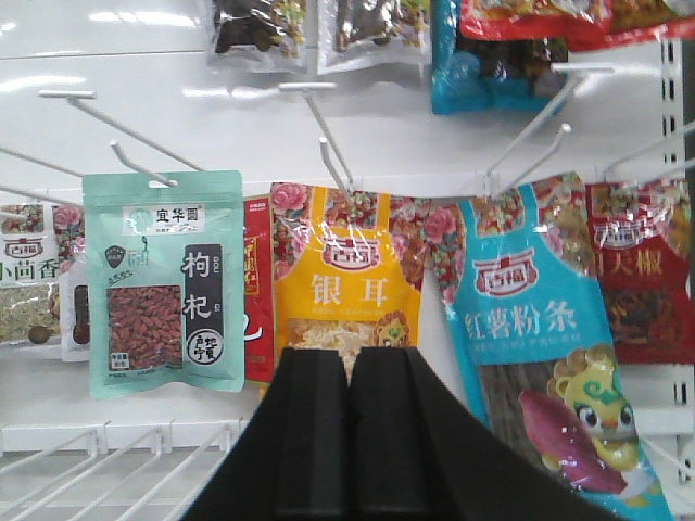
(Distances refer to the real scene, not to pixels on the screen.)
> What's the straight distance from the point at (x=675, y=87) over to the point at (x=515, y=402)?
438 mm or so.
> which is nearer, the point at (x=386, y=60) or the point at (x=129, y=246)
Pretty sure it's the point at (x=129, y=246).
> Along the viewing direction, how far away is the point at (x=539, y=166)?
The point at (x=539, y=166) sits about 671 mm away.
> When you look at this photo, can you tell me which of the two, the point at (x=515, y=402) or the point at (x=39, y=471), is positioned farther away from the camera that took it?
The point at (x=39, y=471), by depth.
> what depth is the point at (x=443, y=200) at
Maybe 657 mm.
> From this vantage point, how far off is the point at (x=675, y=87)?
I'd estimate 668 mm.
